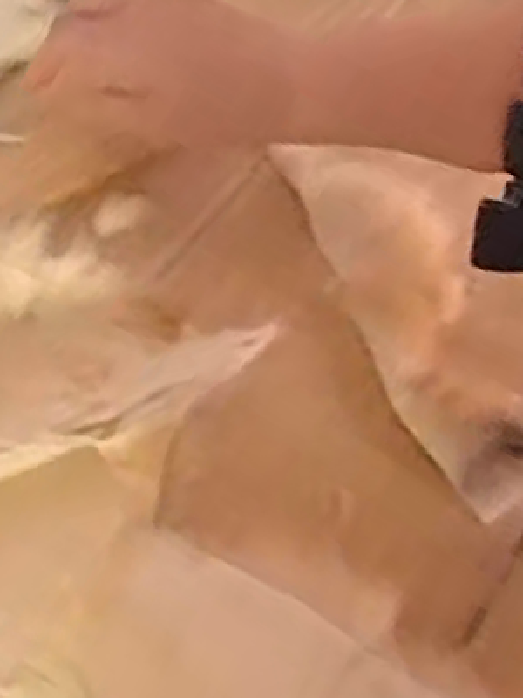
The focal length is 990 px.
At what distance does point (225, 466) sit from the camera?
474mm

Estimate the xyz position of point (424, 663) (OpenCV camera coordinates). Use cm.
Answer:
(6.4, 12.3, 44.3)

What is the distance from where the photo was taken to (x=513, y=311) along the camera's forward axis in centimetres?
51.7

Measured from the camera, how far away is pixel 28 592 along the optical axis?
0.431 meters

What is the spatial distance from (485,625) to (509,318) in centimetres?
14.4

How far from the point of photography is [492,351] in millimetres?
505

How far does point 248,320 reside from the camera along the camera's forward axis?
1.689ft

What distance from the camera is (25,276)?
20.14 inches

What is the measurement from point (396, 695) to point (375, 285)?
0.615 ft

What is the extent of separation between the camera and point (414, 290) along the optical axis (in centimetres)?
51.7

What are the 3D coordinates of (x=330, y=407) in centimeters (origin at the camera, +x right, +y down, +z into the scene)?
(3.2, 2.5, 49.6)

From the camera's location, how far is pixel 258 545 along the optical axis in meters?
0.458

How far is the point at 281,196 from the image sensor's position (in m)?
0.539

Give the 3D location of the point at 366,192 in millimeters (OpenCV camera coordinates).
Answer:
(57, -85, 537)
